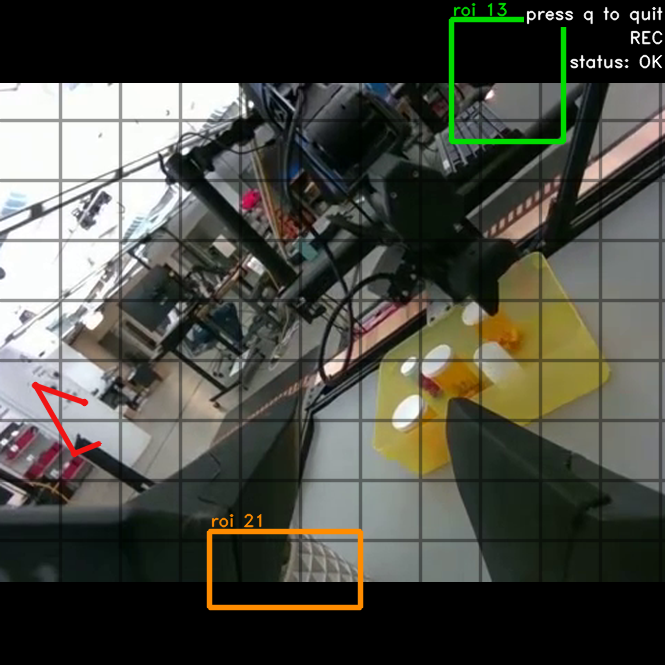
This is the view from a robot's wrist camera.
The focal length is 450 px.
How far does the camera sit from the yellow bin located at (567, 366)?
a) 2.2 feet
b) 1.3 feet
b
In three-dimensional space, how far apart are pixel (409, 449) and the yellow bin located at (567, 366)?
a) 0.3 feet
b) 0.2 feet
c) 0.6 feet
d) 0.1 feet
c
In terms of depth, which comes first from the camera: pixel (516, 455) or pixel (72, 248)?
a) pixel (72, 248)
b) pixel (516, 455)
b
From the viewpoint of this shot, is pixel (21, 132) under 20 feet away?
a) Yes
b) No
a
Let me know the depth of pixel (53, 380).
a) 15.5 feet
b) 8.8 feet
a
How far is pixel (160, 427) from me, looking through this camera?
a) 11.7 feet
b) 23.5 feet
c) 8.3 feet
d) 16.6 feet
d
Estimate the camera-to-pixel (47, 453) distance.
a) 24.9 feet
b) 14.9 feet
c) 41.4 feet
b
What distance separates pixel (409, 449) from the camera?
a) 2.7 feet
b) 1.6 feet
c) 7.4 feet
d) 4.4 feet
b
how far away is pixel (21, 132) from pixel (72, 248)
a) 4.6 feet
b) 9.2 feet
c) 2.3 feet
a
